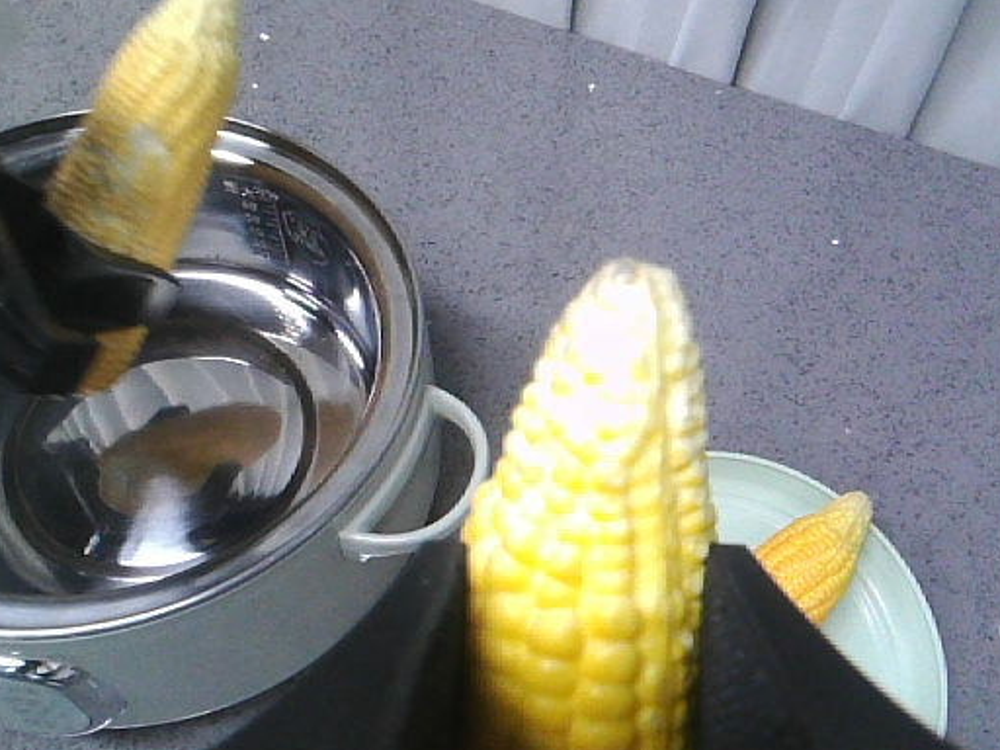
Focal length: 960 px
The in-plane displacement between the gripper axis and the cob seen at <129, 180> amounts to 0.150 m left and 0.015 m up.
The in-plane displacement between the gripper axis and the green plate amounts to 0.139 m right and 0.196 m down.
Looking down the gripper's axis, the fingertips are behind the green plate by 0.272 m.
